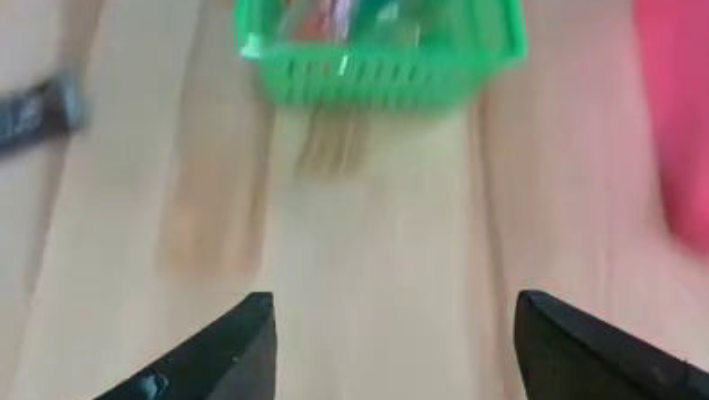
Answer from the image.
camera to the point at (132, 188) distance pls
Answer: 0.245 metres
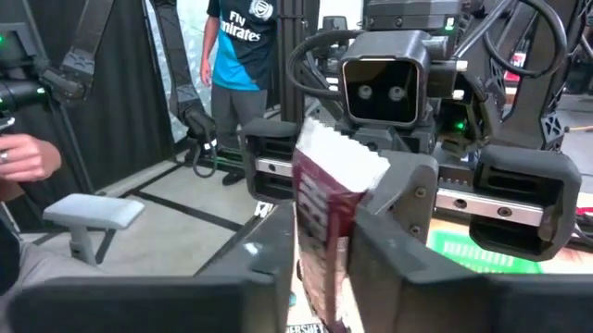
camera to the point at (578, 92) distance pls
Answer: 3.771 metres
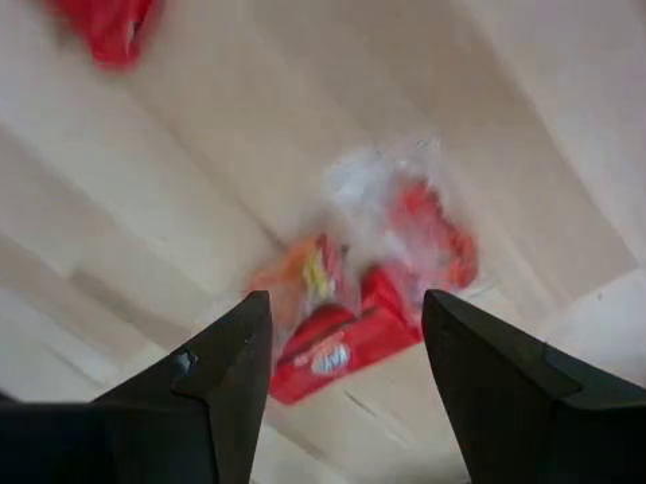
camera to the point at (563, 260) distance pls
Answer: 0.157 metres
